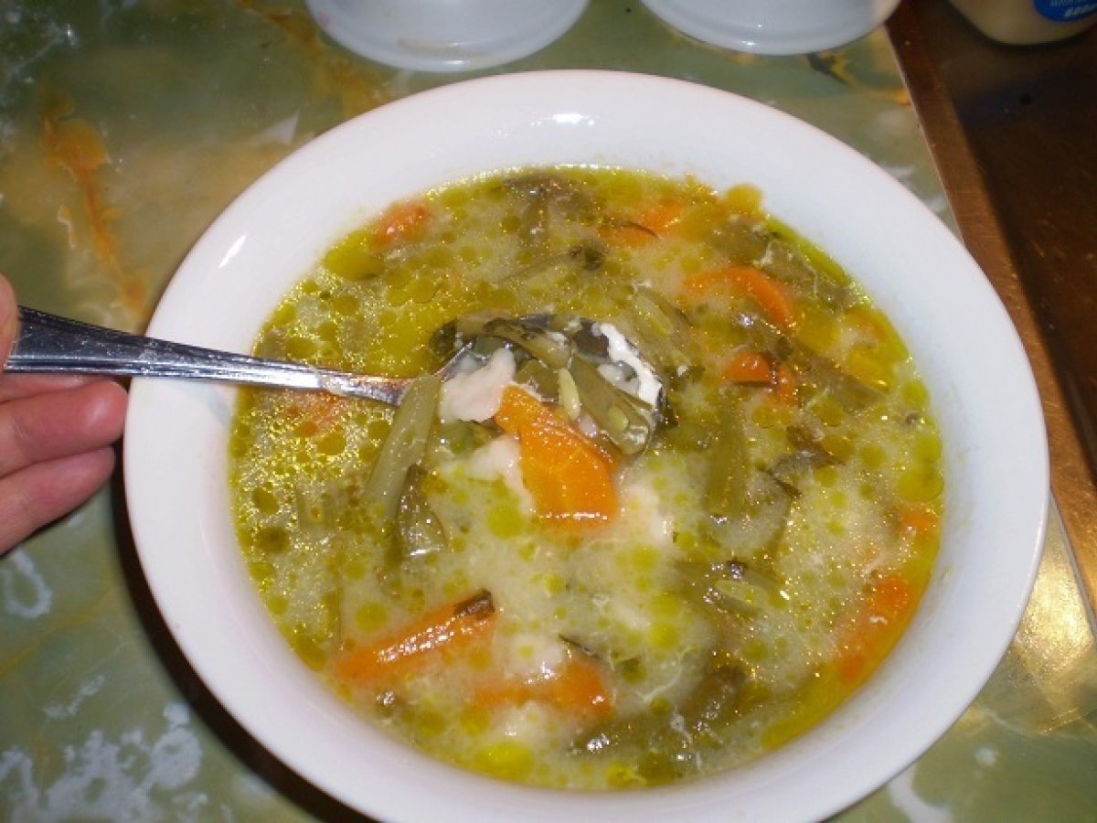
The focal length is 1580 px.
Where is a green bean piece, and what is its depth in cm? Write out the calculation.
Position in the image: (402, 445)
Edge pixels: (378, 509), (431, 374)
Span in the image = sqrt((431 - 378)**2 + (509 - 374)**2) = 145 px
Real span ~ 3.6 cm
Distance from the camera = focal length * real span / span in the image = 1580 * 3.6 / 145 = 39.2 cm
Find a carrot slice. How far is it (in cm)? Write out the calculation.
Position in the image: (420, 641)
Edge pixels: (340, 677), (494, 608)
Span in the image = sqrt((494 - 340)**2 + (677 - 608)**2) = 169 px
Real span ~ 3.9 cm
Distance from the camera = focal length * real span / span in the image = 1580 * 3.9 / 169 = 36.5 cm
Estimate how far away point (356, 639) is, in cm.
36.8
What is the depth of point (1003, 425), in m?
0.371
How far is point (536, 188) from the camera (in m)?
0.431
